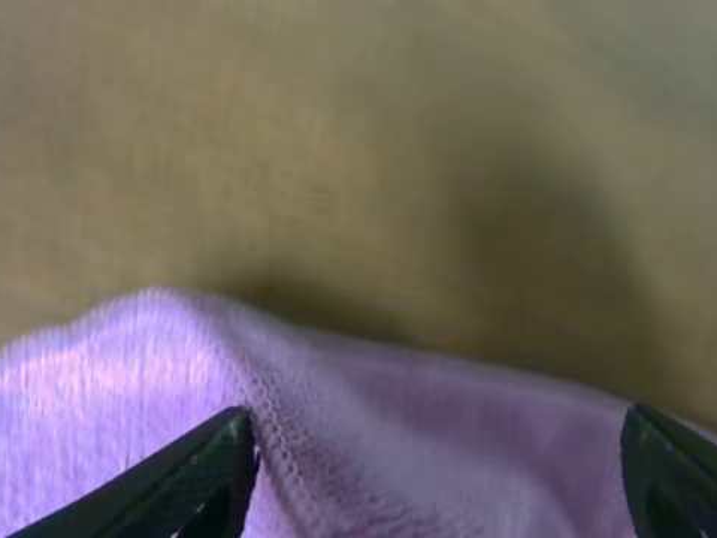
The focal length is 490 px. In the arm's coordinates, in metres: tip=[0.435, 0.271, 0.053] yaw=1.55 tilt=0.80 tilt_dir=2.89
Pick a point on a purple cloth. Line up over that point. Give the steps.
Purple cloth: at (424, 446)
Where the gripper would land: (388, 443)
Error right in the image ≈ 0.012 m
Error up in the image ≈ -0.001 m
Image right, in the arm's axes = (cos(yaw), sin(yaw)) = (cos(1.55), sin(1.55)) = (0.021, 1.000)
Image up, in the arm's axes = (-sin(yaw), cos(yaw)) = (-1.000, 0.021)
Move = error right * image right + error up * image up = 0.012 * (0.021, 1.000) + (-0.001) * (-1.000, 0.021) = (0.001, 0.012) m
Goal = tip + move = (0.435, 0.271) + (0.001, 0.012) = (0.436, 0.283) m
Distance to move = sqrt(0.001^2 + 0.012^2) = 0.012 m
Lined up already (within 0.02 m)? 0.012 < 0.02, so yes
